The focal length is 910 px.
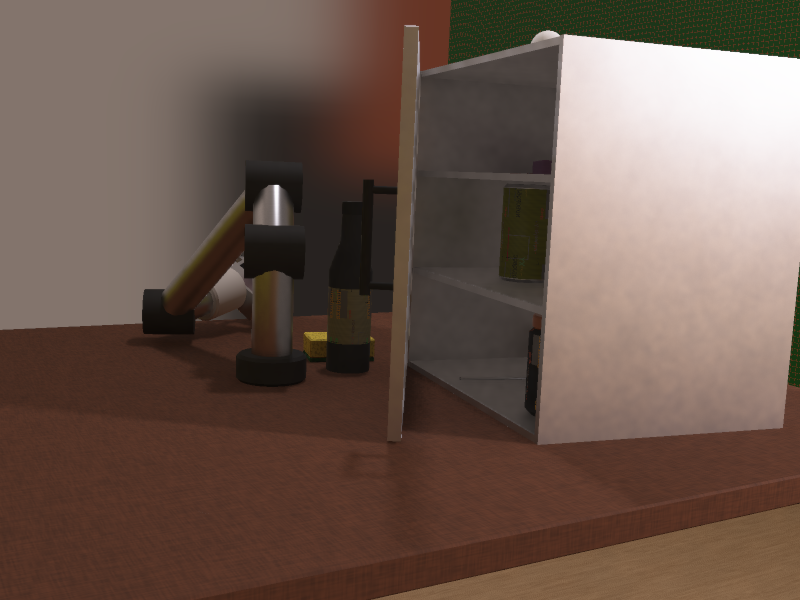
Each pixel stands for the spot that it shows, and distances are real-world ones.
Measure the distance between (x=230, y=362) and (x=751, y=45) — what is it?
4.066 meters

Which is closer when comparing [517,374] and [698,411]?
[698,411]

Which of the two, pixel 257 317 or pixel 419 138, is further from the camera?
pixel 419 138

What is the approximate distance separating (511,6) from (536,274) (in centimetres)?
526.4

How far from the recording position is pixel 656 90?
0.927 m

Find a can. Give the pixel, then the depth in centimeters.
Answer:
[524, 233], 113.0 centimeters

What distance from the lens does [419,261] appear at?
1281 mm

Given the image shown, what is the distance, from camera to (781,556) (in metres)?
2.982

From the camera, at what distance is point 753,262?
1.000 m

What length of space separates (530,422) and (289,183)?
45.4cm

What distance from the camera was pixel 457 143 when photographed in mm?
1274

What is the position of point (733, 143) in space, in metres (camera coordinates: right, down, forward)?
(0.354, -0.166, 0.968)

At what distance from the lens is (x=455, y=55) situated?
6.528m

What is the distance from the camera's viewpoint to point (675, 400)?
3.250 ft

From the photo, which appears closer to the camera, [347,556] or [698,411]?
[347,556]

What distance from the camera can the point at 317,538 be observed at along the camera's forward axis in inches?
26.65

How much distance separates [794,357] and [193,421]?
406.3cm

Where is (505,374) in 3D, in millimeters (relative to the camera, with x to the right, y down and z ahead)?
(143, 101, 1234)
